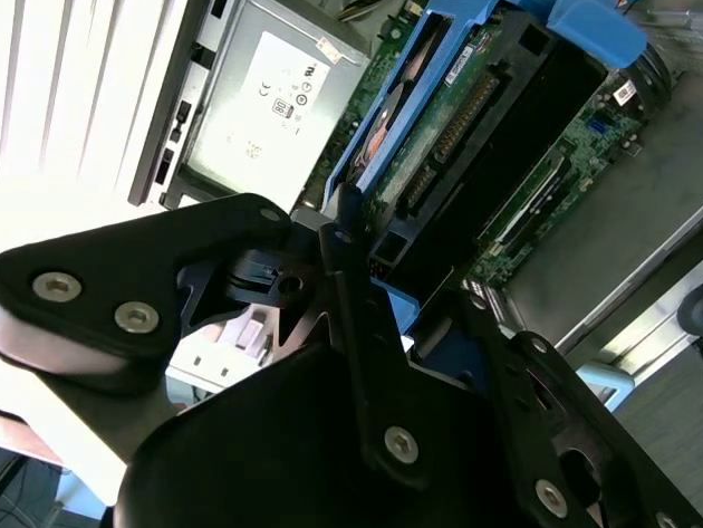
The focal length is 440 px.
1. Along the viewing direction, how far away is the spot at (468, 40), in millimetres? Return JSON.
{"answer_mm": 124}
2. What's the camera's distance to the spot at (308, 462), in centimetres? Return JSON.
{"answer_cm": 6.4}
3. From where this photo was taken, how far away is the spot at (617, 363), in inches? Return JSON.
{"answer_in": 22.4}
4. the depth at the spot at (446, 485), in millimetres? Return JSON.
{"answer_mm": 69}
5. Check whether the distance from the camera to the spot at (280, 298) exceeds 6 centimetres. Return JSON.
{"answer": true}
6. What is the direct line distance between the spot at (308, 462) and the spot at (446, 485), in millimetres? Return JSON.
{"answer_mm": 23}
